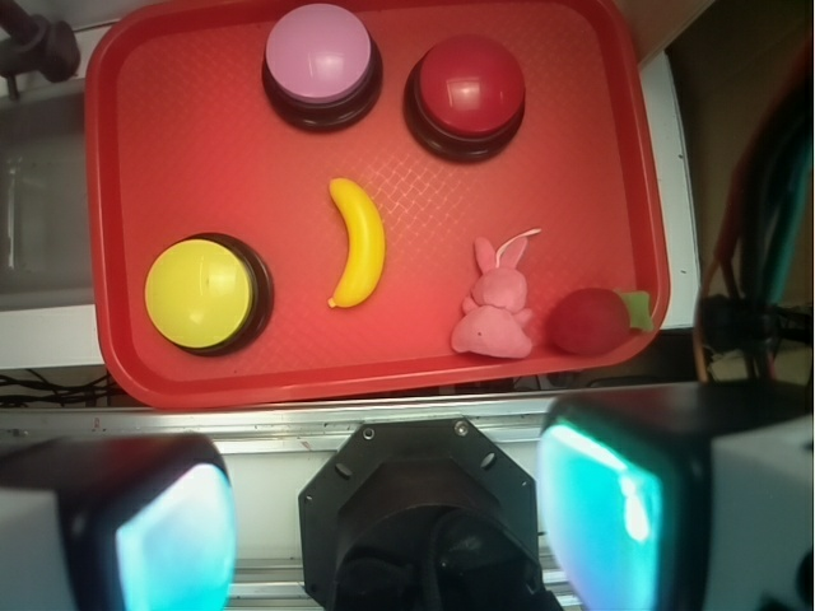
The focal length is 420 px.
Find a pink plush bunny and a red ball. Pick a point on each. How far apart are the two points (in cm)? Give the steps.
Pink plush bunny: at (494, 311), depth ≈ 27.1 cm
Red ball: at (588, 321), depth ≈ 26.8 cm
Difference across the image ≈ 6.1 cm
Depth difference = 27.1 − 26.8 = 0.3 cm
Total distance = √(difference across the image² + depth difference²) = √(6.1² + 0.3²) = 6.1 cm
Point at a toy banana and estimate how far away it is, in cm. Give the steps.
Location: (358, 242)
Edge pixels: (357, 305), (358, 185)
Size in pixels = √((358 − 357)² + (305 − 185)²) = 120 px
Actual size ≈ 8.1 cm
Distance = focal length × actual size ÷ size in pixels = 420 × 8.1 ÷ 120 = 28.4 cm
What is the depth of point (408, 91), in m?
0.291
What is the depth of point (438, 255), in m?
0.300
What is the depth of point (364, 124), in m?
0.301
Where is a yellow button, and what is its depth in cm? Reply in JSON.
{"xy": [201, 293], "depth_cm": 26.5}
